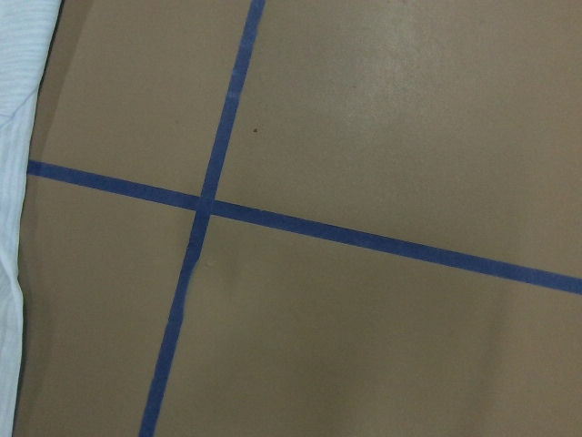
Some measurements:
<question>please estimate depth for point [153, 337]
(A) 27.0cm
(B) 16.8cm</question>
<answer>(A)</answer>
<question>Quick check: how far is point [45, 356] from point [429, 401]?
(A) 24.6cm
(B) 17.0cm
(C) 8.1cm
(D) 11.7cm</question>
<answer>(A)</answer>
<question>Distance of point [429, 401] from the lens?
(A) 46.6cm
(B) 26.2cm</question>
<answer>(B)</answer>
